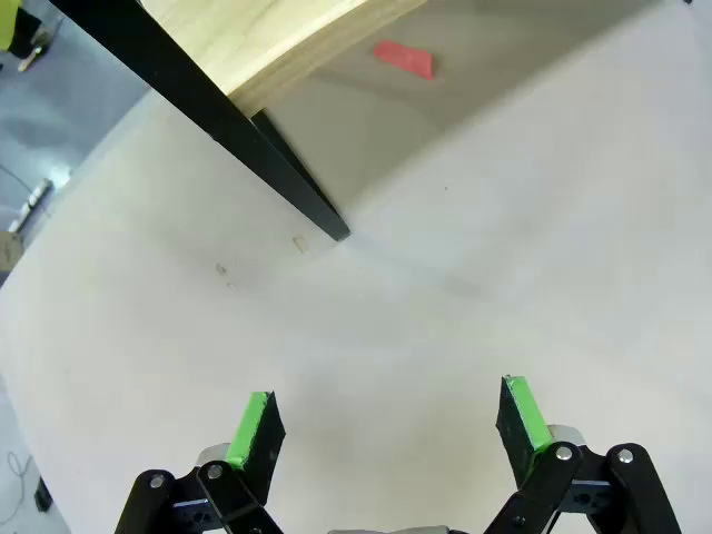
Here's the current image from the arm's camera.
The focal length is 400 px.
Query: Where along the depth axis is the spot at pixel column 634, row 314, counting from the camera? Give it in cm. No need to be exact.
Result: 21 centimeters
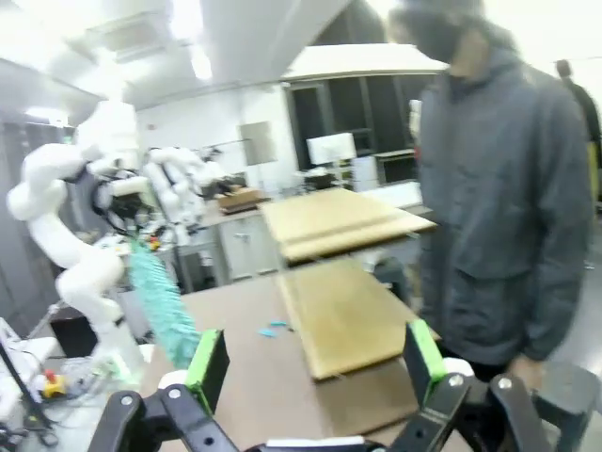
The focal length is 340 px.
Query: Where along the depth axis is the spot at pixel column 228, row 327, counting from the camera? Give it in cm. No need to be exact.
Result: 94 centimeters
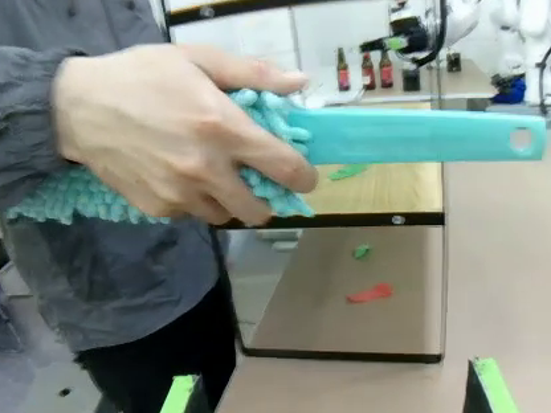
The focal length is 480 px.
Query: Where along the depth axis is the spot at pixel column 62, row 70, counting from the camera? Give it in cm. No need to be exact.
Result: 25 centimeters
